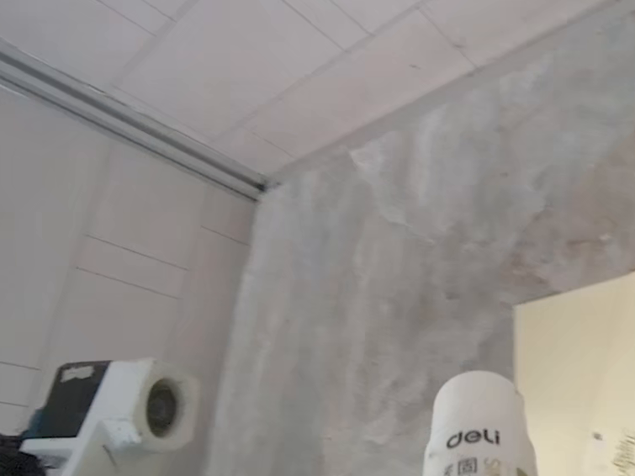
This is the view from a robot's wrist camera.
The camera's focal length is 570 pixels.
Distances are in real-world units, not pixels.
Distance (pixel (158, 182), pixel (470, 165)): 45.8 cm
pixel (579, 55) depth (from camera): 41.5 cm
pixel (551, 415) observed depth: 33.1 cm
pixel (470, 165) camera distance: 48.2 cm
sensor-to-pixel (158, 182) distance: 81.1 cm
